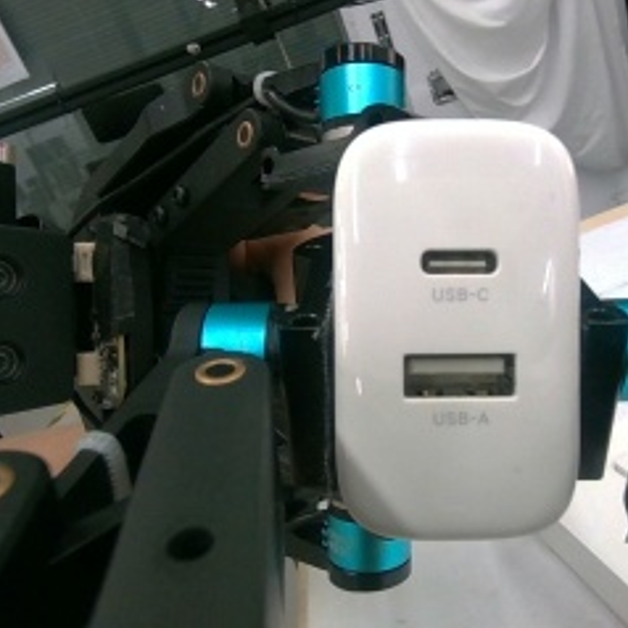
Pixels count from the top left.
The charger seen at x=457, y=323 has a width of 35 mm.
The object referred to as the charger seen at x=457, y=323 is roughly 60 mm long.
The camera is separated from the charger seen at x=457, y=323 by 80 mm.
